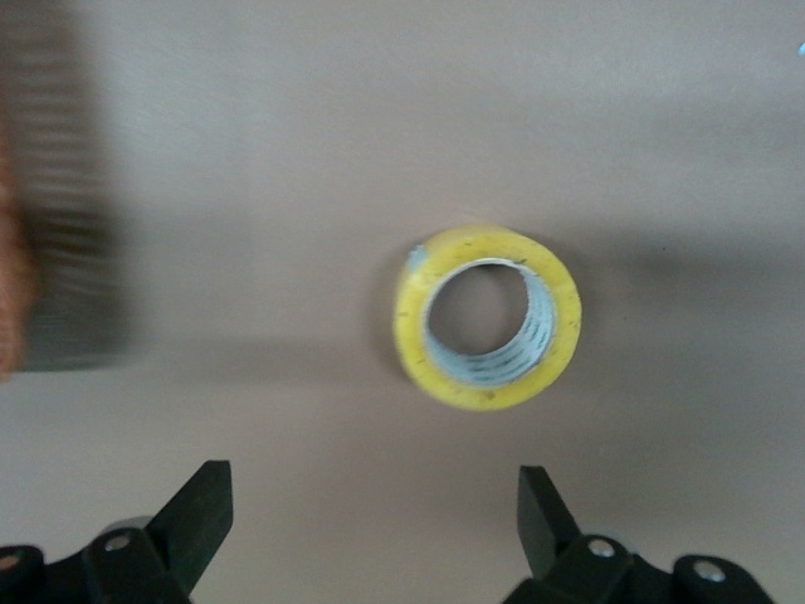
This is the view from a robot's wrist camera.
whats the distance gripper tips -> the tape at (488,316)
In mm, please. -> 189 mm
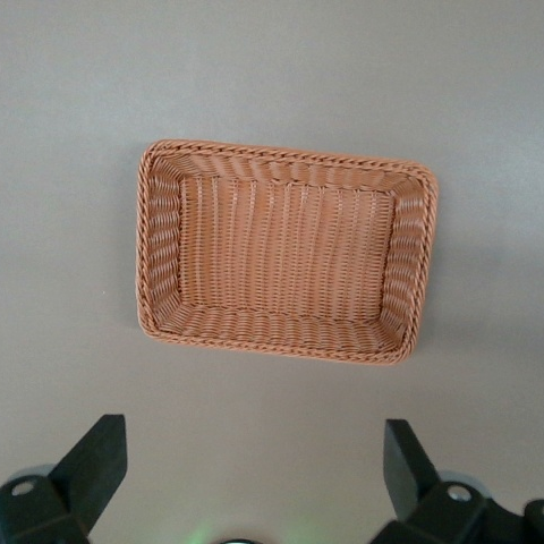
whats the distance gripper tips -> the brown basket at (280,158)
In mm, please. -> 387 mm
